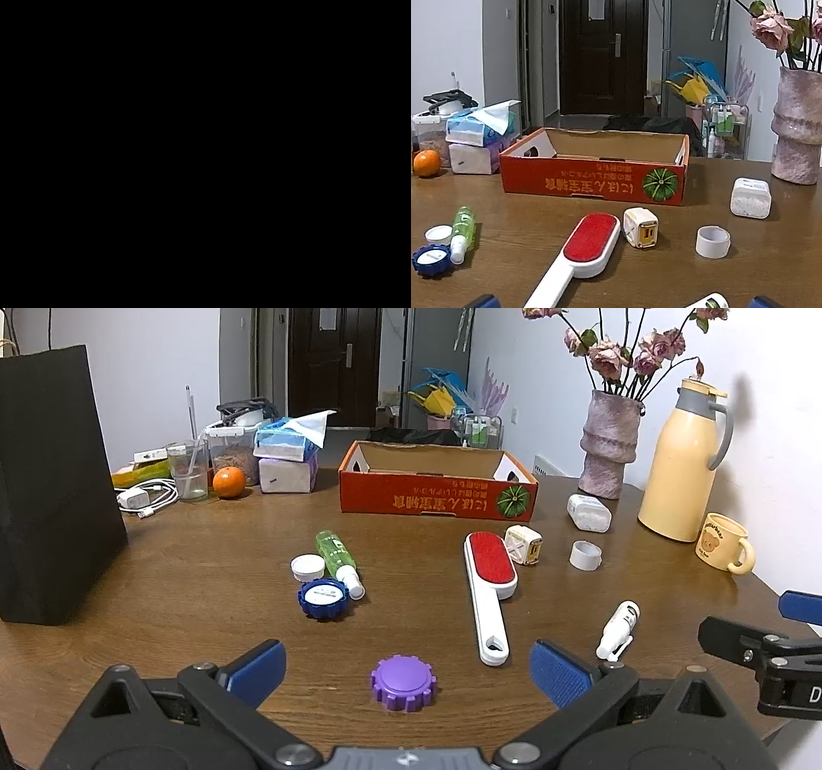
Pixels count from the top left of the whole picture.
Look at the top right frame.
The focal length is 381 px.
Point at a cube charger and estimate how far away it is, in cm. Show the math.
Pixel: (641, 227)
Edge pixels: (640, 207), (640, 249)
Size in pixels = 249 - 207 = 42 px
Physical size ~ 5.5 cm
Distance = focal length * physical size / size in pixels = 381 * 5.5 / 42 = 49.9 cm
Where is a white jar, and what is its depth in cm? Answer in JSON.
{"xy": [751, 197], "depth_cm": 57.8}
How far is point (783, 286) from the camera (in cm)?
41.9
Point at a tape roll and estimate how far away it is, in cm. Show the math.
Pixel: (713, 241)
Edge pixels: (696, 240), (730, 244)
Size in pixels = sqrt((730 - 696)**2 + (244 - 240)**2) = 34 px
Physical size ~ 4.4 cm
Distance = focal length * physical size / size in pixels = 381 * 4.4 / 34 = 49.3 cm
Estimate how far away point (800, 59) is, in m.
0.628
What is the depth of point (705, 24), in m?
2.871
